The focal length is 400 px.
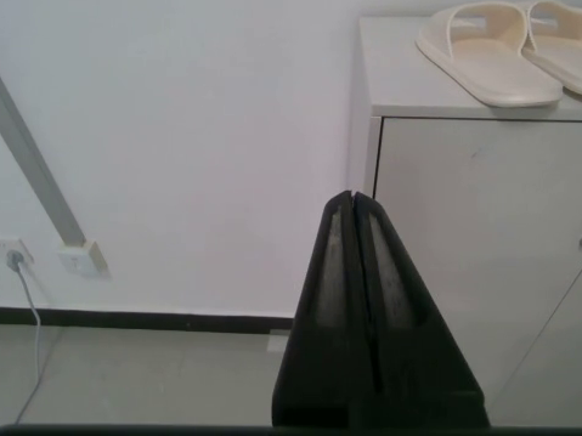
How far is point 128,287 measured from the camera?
33.10 inches

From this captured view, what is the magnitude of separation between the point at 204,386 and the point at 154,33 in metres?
0.66

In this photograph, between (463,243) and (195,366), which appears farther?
(195,366)

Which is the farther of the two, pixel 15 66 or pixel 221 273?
pixel 221 273

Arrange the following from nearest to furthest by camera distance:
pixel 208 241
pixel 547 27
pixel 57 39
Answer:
1. pixel 547 27
2. pixel 57 39
3. pixel 208 241

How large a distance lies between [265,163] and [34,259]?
0.52 m

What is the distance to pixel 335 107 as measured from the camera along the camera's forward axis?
561 mm

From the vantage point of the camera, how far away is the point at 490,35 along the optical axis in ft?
1.11

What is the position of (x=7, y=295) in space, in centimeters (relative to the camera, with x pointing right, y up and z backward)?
(-60.1, -16.6, -88.5)

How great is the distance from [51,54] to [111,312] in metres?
0.55

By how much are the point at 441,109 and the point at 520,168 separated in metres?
0.10

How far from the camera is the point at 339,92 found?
548mm

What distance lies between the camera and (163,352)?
2.883 ft

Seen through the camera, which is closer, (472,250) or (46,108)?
(472,250)

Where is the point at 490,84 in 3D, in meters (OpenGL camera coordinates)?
(0.146, 0.098, -0.281)

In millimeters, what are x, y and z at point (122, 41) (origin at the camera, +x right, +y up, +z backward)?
(-221, 231, -538)

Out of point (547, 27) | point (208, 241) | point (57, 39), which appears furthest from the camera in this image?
point (208, 241)

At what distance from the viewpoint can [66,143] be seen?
0.64 meters

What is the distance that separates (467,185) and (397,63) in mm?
124

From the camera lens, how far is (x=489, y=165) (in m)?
0.32

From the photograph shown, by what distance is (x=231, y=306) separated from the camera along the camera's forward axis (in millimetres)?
858

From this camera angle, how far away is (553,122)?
0.29m

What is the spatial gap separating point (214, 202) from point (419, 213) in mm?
414
